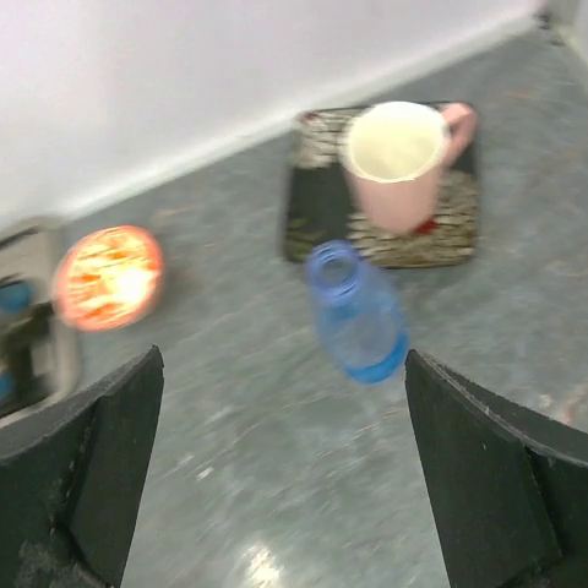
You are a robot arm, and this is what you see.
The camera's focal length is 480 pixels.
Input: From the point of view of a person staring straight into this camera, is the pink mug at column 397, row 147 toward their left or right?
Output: left
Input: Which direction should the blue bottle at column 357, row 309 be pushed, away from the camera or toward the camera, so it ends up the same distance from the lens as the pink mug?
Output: away from the camera
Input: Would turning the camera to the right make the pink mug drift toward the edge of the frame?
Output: no
